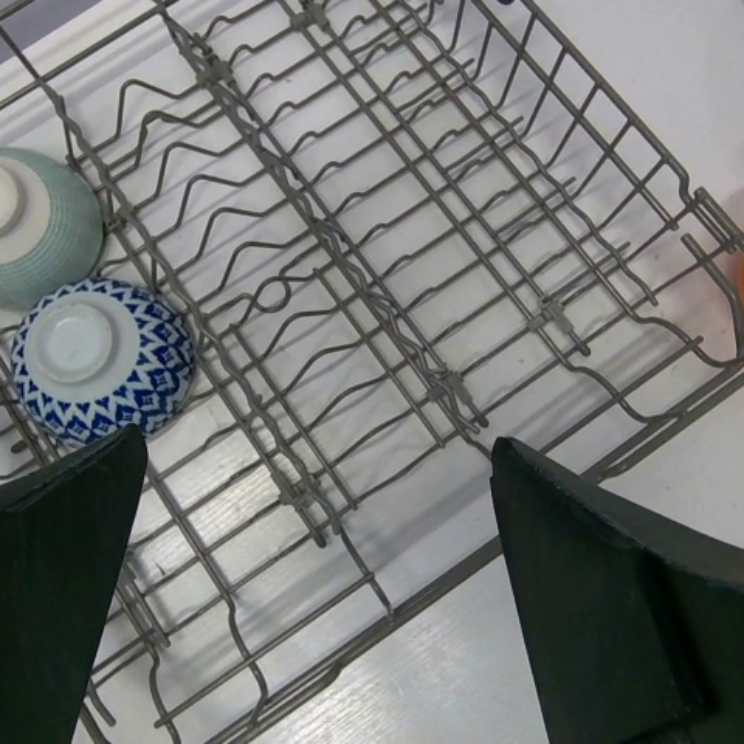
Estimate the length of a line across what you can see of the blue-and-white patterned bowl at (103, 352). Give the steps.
True span ≈ 10.8 cm
Edges: (13, 371), (193, 348)
Span in pixels = sqrt((193 - 13)^2 + (371 - 348)^2) = 181 px
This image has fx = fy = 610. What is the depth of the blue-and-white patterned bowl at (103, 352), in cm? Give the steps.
Distance from the camera = focal length * true span / span in pixels = 610 * 10.8 / 181 = 36.4 cm
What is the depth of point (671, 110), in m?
0.443
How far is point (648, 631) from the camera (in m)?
0.073
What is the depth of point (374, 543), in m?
0.395
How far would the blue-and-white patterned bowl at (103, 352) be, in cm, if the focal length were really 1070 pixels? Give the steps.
Distance from the camera = focal length * true span / span in pixels = 1070 * 10.8 / 181 = 63.8 cm
